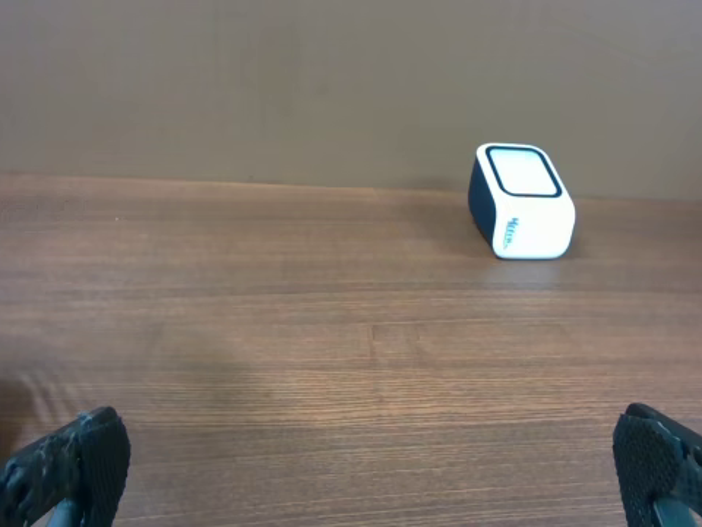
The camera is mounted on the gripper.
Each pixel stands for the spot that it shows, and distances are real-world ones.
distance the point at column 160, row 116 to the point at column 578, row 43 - 50.0 centimetres
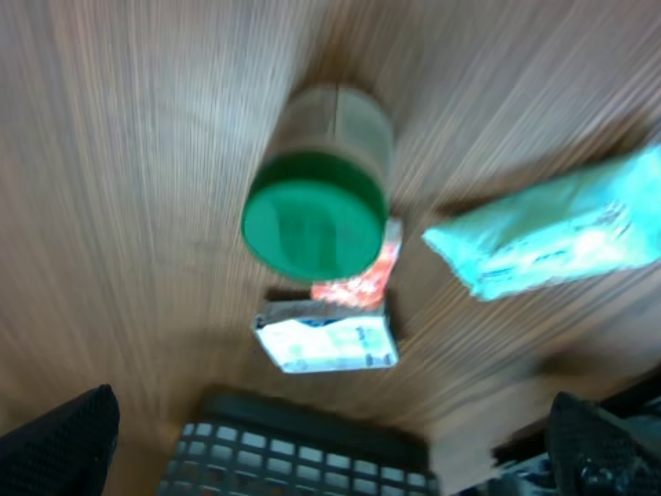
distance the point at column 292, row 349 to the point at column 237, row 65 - 24.8 centimetres
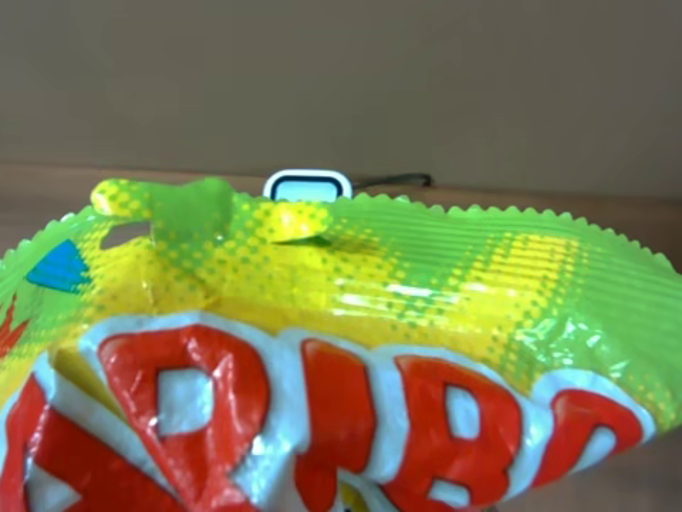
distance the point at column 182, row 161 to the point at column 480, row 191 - 37.2 centimetres
